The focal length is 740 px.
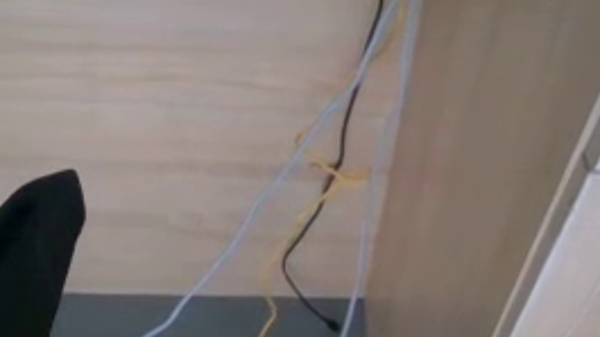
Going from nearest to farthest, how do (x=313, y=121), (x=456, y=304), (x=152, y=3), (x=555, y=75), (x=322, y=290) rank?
(x=555, y=75) → (x=456, y=304) → (x=152, y=3) → (x=313, y=121) → (x=322, y=290)

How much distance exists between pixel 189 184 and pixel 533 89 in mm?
731

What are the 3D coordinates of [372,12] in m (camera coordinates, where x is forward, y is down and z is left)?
(0.942, -0.190, -0.091)

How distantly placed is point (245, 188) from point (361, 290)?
0.311 metres

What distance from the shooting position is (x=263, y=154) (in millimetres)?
1108

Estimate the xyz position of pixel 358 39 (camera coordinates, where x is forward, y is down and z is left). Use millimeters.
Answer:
(968, -161, -77)

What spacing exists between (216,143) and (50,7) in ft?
0.935

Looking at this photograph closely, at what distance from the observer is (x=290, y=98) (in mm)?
1034

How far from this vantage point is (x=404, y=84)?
982 millimetres

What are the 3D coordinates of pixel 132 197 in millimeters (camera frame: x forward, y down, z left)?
(1175, 48, 257)

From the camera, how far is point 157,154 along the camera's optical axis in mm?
1113

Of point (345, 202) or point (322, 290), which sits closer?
point (345, 202)

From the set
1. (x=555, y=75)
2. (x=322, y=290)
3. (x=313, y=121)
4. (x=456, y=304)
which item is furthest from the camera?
(x=322, y=290)

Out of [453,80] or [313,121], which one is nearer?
[453,80]

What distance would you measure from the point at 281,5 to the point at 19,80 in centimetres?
37.1

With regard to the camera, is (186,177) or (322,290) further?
(322,290)

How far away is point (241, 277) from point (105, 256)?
0.232m

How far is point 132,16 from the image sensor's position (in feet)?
3.133

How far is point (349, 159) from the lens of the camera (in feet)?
3.616

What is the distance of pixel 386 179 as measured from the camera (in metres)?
1.113

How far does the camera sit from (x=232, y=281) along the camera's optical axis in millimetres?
1310

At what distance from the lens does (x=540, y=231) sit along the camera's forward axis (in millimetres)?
475

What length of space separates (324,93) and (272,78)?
0.074 metres
